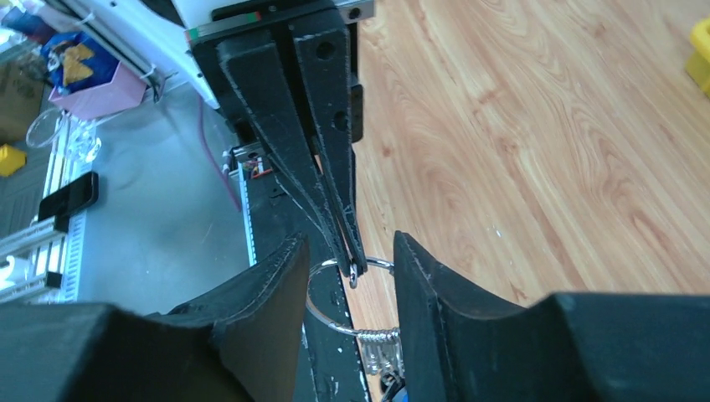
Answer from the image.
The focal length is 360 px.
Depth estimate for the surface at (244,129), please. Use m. 0.204 metres
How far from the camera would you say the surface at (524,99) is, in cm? 50.8 centimetres
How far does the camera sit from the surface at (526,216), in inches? 17.6 inches
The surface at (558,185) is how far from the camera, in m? 0.448 metres
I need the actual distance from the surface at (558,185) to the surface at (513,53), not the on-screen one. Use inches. 8.9 inches
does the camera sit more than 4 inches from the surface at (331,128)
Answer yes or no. yes
